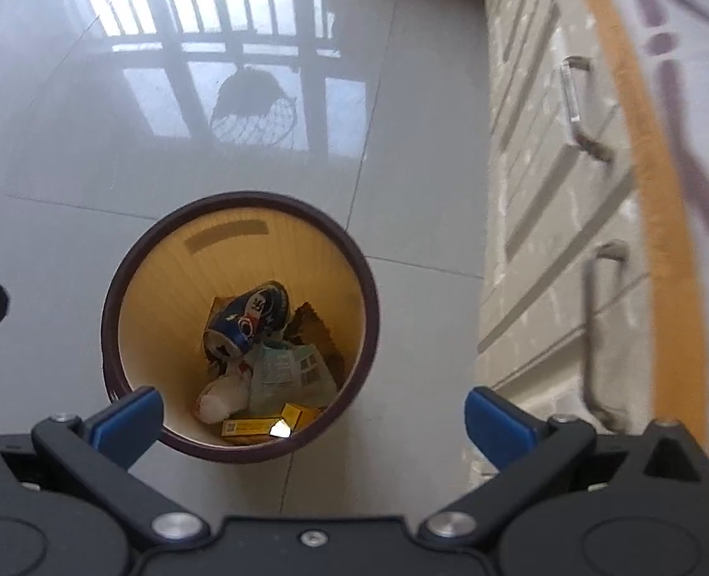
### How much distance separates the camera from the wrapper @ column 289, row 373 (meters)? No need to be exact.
0.51

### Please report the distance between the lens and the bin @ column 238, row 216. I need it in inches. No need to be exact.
17

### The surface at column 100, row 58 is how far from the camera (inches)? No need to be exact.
35

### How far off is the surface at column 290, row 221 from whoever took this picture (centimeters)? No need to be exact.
44

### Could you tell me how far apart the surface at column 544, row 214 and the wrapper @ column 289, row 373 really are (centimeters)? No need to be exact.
31

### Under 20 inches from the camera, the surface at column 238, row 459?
Yes

